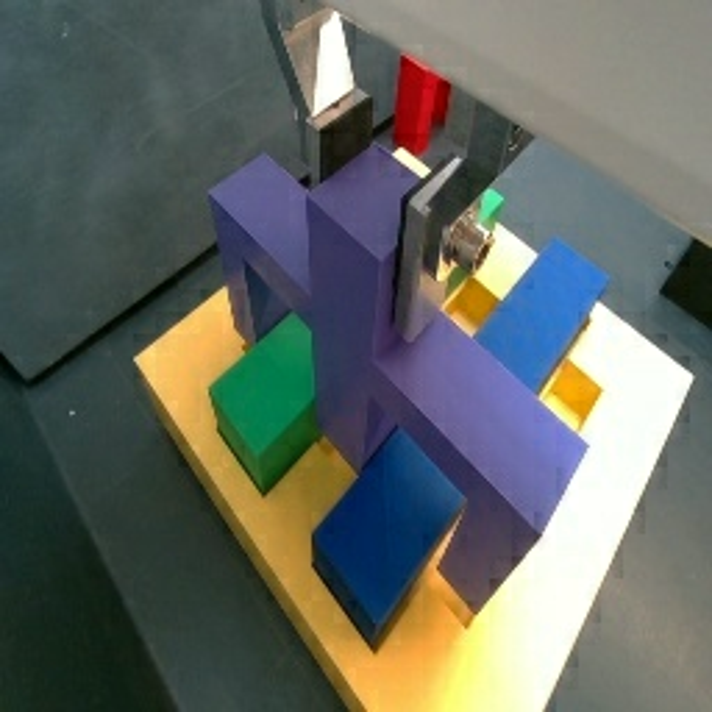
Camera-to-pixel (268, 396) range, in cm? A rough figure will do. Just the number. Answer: 20
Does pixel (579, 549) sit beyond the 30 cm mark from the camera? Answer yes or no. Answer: no
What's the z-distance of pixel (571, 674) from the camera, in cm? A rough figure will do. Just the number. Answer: 23
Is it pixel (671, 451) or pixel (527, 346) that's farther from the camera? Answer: pixel (671, 451)
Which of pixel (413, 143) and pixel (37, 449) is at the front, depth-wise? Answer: pixel (37, 449)
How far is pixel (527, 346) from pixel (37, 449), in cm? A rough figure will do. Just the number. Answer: 28
